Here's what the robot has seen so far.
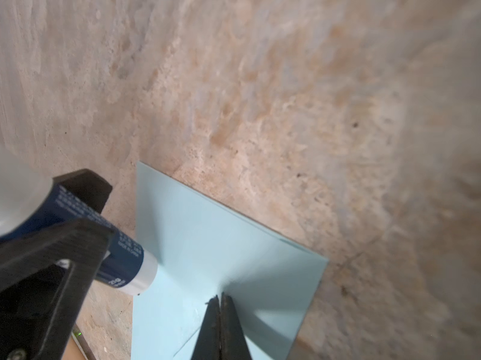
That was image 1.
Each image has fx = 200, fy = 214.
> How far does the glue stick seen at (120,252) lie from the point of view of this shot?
9.2 cm
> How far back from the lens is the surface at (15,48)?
22.5 cm
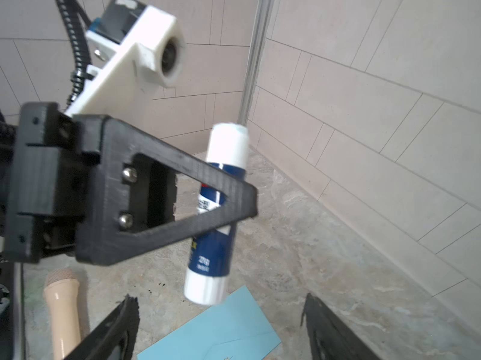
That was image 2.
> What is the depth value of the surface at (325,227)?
58.6 cm
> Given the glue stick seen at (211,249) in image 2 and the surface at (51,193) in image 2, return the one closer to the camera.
the surface at (51,193) in image 2
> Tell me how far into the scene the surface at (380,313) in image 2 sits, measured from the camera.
43.6 cm
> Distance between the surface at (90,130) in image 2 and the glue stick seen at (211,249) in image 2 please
8.0 cm
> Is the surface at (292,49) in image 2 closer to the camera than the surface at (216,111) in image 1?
no
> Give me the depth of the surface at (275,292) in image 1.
7.8 cm
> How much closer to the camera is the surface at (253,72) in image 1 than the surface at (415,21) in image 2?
37.0 cm
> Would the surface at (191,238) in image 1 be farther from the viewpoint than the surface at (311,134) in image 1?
yes
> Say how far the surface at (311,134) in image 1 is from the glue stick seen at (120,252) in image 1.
9.7 cm
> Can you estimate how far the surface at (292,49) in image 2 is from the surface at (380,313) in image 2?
66.9 cm
